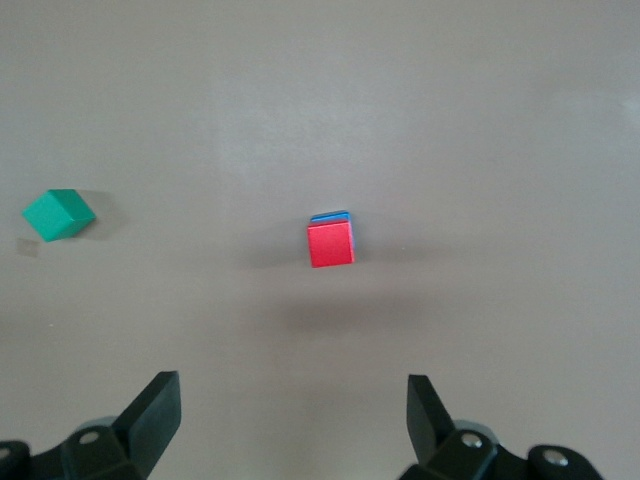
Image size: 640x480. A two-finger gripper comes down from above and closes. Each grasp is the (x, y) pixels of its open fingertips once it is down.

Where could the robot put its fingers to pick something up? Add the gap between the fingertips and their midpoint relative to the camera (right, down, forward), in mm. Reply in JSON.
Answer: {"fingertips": [[54, 244], [70, 182]], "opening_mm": 89, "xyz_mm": [-348, -37, 513]}

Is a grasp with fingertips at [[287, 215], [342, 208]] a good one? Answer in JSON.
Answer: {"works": false, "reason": "slips"}

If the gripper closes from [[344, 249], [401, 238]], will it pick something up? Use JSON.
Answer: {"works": false, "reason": "finger_hits_object"}

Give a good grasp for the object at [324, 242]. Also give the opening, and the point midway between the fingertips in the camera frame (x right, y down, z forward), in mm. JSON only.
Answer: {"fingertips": [[301, 245], [358, 237]], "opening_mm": 71, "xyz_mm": [9, -1, 476]}

